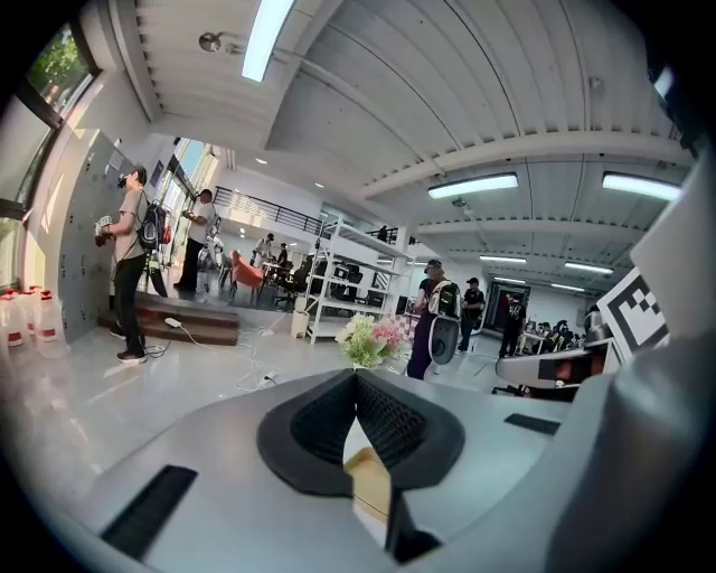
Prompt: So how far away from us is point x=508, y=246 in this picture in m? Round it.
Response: 3.3 m

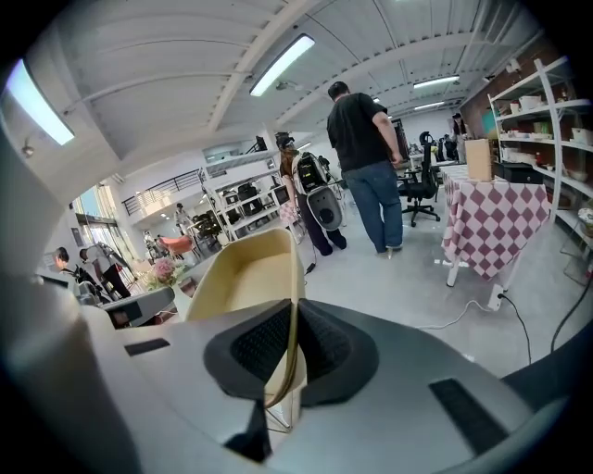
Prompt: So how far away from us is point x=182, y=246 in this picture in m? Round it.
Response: 2.6 m

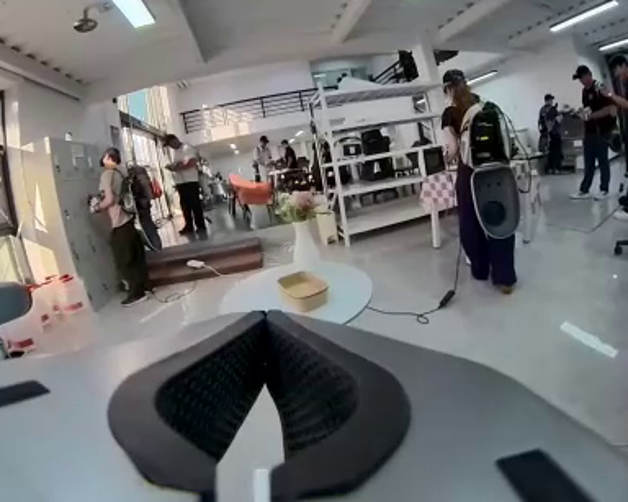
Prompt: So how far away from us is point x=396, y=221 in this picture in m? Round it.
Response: 3.1 m

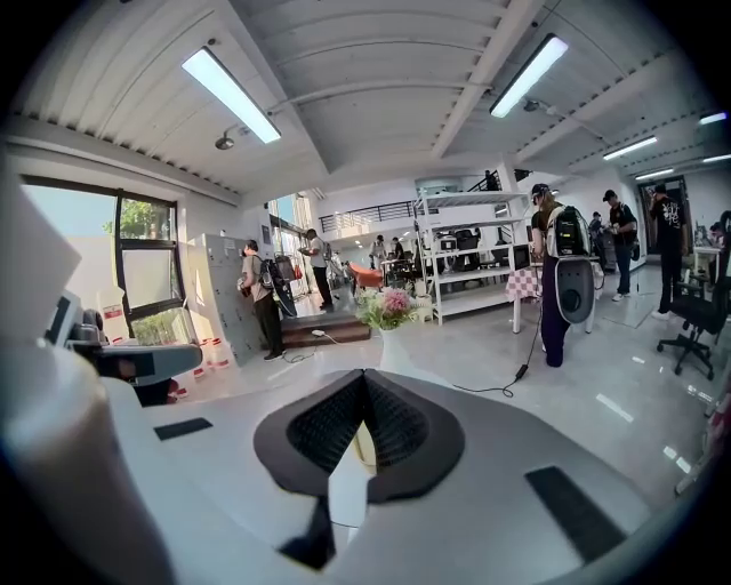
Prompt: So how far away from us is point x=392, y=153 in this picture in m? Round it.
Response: 2.4 m

